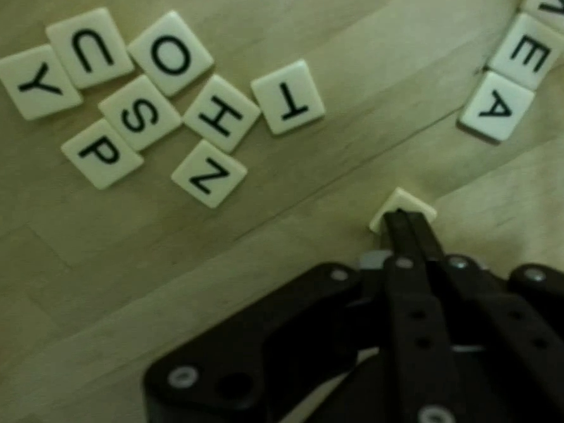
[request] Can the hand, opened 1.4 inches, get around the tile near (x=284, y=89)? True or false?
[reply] True
